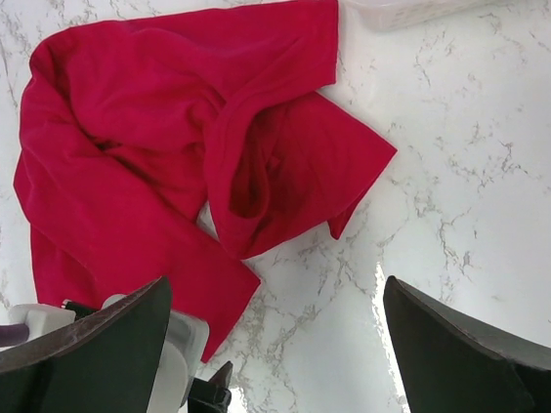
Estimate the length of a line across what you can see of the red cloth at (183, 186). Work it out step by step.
Physical size ≈ 33.6 cm
Edge pixels: (22, 205), (386, 164)
Size in the image = √((386 - 22)² + (205 - 164)²) = 366 px
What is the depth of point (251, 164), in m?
0.307
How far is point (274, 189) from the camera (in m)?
0.317
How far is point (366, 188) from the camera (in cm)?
31.9
